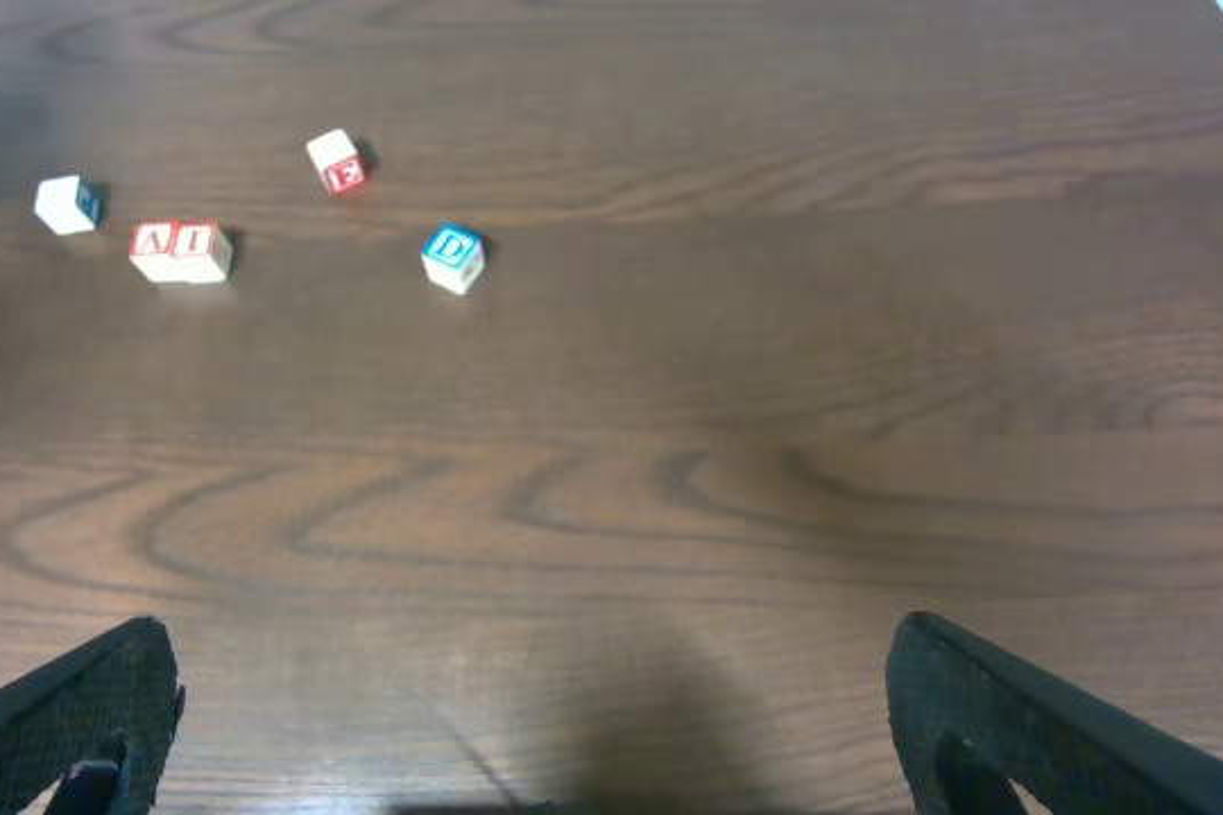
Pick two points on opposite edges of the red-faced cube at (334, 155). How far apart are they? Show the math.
Actual size ≈ 4.1 cm
Opposite edges: (324, 134), (350, 187)
Apparent size = sqrt((350 - 324)^2 + (187 - 134)^2) = 59 px
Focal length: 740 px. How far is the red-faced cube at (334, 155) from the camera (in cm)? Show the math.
Depth = focal length * actual size / apparent size = 740 * 4.1 / 59 = 51.4 cm
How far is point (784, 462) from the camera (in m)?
0.443
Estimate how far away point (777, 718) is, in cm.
38.6
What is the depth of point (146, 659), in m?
0.091
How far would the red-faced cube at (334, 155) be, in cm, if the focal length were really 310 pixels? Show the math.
Depth = focal length * actual size / apparent size = 310 * 4.1 / 59 = 21.5 cm
